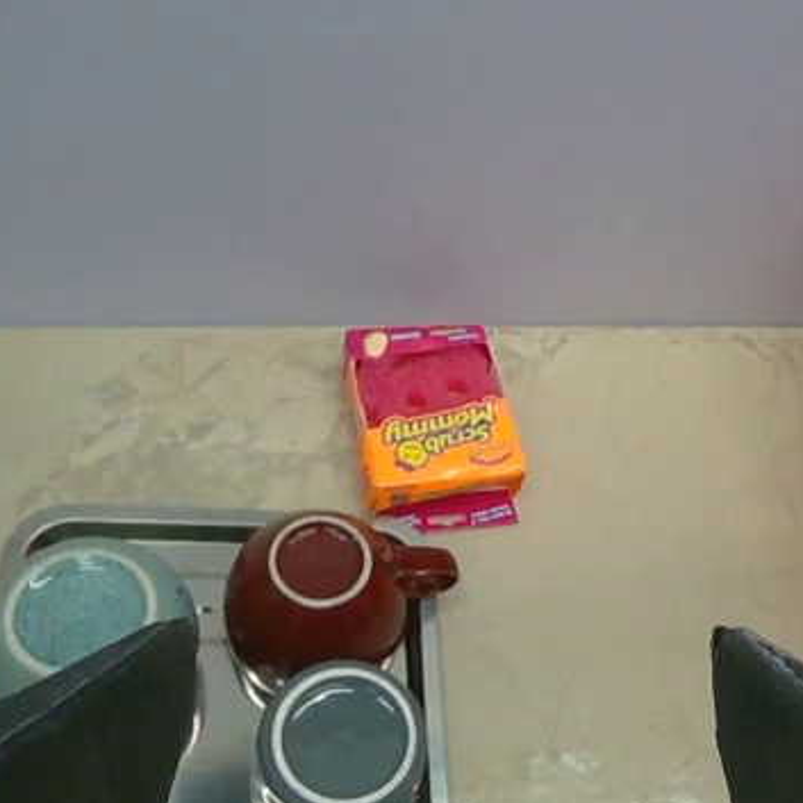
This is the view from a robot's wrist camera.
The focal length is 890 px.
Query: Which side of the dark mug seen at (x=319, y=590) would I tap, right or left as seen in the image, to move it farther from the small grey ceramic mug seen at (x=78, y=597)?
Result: Left
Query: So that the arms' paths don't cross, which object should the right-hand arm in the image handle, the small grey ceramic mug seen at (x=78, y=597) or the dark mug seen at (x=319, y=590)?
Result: The dark mug
